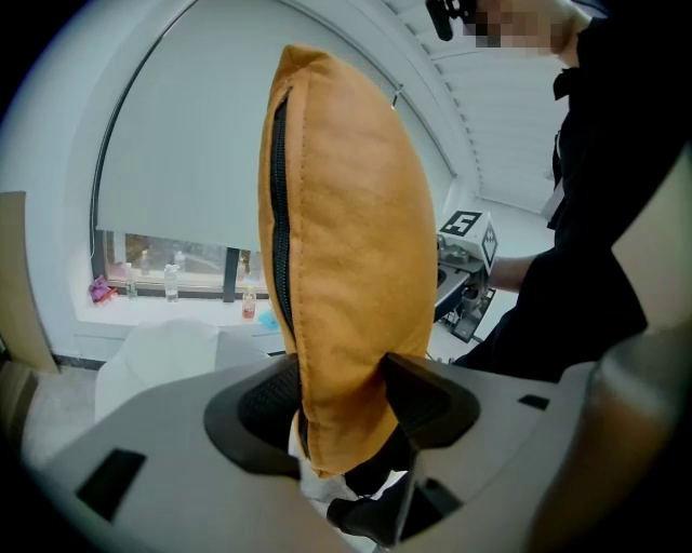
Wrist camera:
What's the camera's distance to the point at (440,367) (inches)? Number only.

2.4

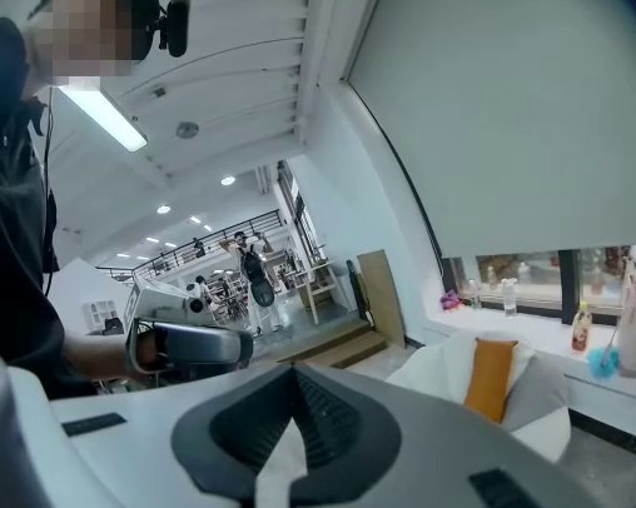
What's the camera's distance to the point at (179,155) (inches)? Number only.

76.8

